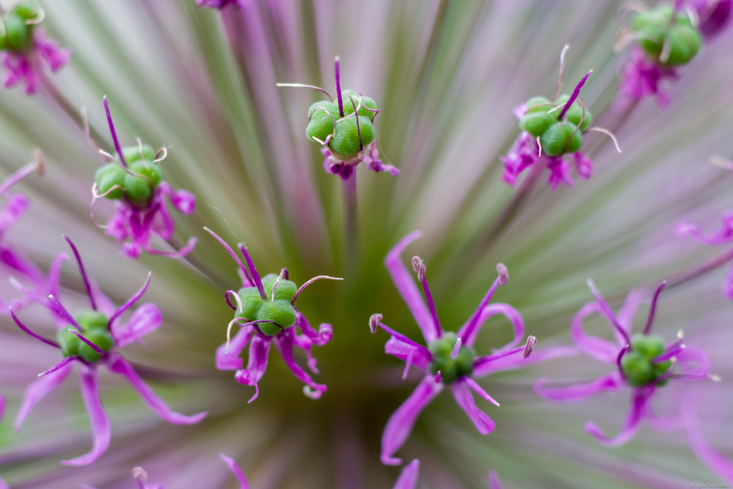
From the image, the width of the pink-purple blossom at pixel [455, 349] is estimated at 1.8 centimeters.
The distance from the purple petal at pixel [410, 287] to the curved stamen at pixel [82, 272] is 2.5 centimeters.
